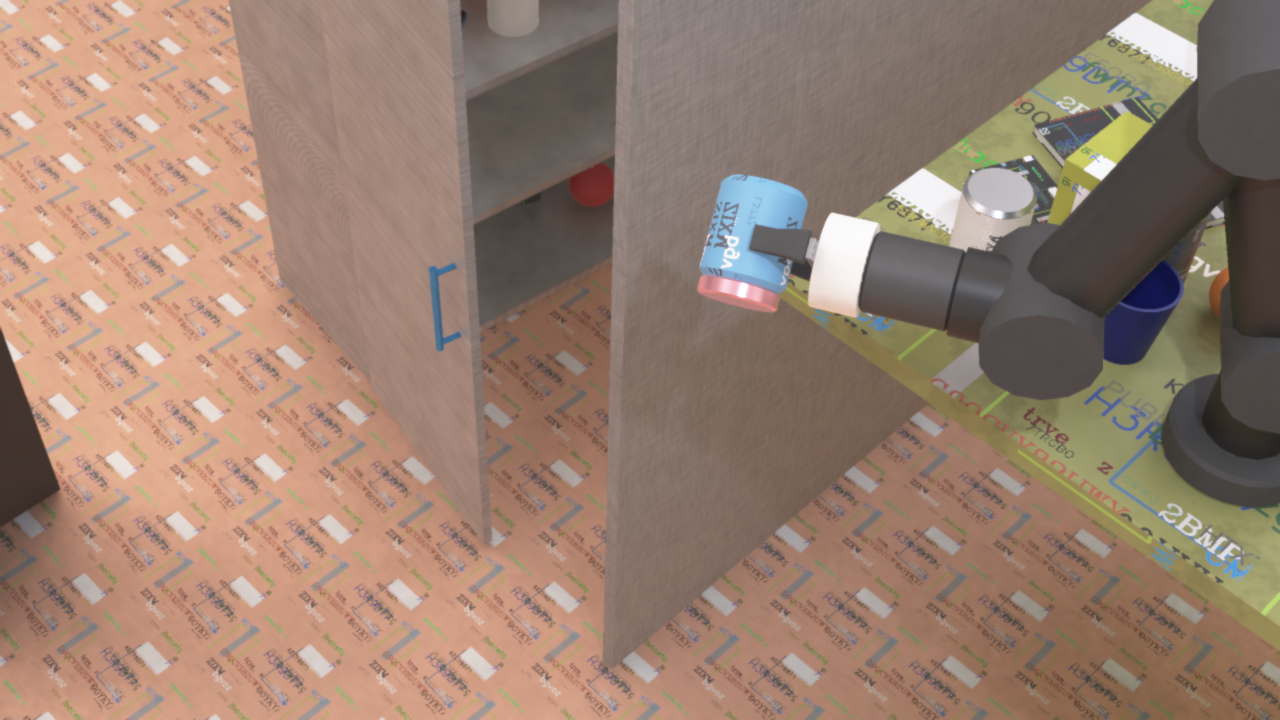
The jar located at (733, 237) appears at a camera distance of five feet.
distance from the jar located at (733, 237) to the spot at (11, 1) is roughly eight feet
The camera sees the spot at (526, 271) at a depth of nine feet.
